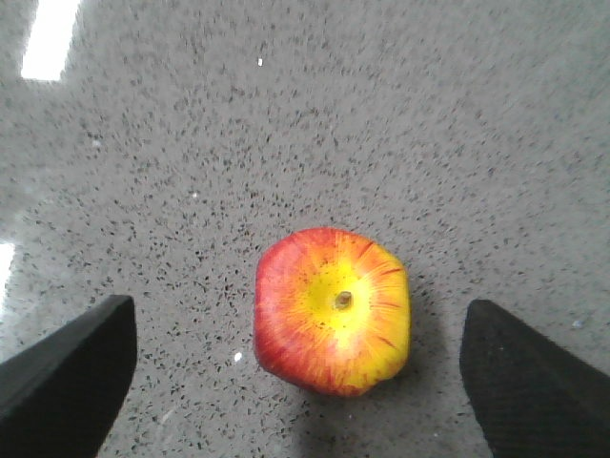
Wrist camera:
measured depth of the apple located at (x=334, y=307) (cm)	18.0
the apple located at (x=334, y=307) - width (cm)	5.7
